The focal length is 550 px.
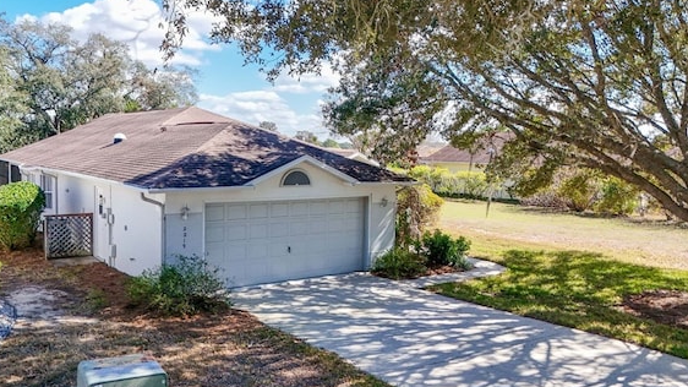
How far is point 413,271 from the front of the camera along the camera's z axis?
13.8m

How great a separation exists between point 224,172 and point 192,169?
67 centimetres

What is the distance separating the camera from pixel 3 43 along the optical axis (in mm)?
27344

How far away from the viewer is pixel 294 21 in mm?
9385

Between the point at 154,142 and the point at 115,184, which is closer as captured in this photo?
the point at 115,184

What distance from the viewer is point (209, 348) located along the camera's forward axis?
7984 mm

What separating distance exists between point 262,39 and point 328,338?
5468 mm

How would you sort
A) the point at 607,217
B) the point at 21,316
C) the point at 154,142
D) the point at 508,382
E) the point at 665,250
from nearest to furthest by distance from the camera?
1. the point at 508,382
2. the point at 21,316
3. the point at 154,142
4. the point at 665,250
5. the point at 607,217

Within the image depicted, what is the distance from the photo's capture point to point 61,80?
98.9 ft

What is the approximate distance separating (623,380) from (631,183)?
5.96 m

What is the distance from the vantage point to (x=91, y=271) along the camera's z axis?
12.9 meters

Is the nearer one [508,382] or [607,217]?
[508,382]

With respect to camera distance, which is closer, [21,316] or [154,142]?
[21,316]

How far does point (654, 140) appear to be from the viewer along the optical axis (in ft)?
44.2

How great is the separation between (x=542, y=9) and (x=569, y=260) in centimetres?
1079

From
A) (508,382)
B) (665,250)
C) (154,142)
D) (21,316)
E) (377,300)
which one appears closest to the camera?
(508,382)

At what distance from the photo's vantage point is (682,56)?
8.79 m

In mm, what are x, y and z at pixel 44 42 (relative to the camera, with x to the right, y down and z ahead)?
(-17012, -8591, 30843)

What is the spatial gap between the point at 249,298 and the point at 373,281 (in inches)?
129

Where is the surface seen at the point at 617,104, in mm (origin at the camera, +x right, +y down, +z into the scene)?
(5709, -1852, 11439)

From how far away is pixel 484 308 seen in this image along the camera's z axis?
36.2 feet

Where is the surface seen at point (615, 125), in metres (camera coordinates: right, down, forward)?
(5.33, -1.34, 10.78)

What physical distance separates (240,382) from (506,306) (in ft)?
20.7
